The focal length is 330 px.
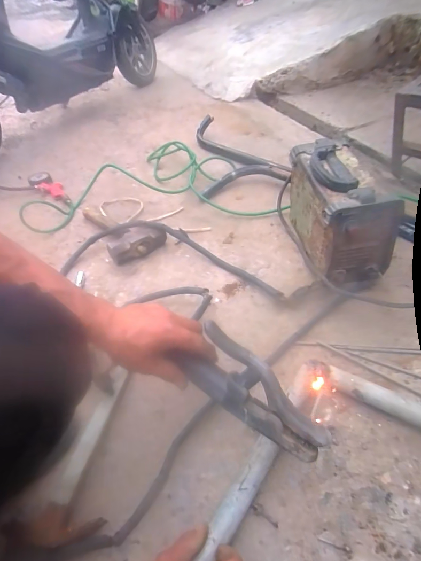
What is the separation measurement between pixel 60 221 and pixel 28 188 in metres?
0.254

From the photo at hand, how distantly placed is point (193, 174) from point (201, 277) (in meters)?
0.452

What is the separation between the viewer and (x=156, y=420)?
53.3 cm

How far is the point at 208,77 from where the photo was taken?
1.997m

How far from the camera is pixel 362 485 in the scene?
450 mm

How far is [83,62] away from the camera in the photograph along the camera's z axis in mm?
1577

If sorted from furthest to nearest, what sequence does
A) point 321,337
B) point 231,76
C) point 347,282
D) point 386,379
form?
point 231,76 → point 347,282 → point 321,337 → point 386,379

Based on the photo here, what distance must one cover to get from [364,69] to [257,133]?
0.817 meters

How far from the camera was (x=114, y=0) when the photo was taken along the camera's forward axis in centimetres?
172.4

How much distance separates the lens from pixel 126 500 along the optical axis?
1.493 ft

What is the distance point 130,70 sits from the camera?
1.967 m

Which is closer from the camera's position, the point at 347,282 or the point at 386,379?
the point at 386,379

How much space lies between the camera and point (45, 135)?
1590 millimetres

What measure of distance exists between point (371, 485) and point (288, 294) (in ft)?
1.152

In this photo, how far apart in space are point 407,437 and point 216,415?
28.4cm

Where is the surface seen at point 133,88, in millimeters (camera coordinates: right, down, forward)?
(-465, -1166, 2020)

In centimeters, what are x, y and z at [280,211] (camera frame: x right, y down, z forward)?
(19.0, -18.7, 90.7)

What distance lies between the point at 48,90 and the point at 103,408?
4.433 feet

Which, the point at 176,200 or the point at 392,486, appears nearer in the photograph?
the point at 392,486

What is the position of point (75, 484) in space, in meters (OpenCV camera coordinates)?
(-0.193, 0.292, 0.475)

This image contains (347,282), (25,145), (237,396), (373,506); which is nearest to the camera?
(237,396)

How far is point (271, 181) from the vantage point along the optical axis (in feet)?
3.365

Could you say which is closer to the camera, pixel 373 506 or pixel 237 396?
pixel 237 396
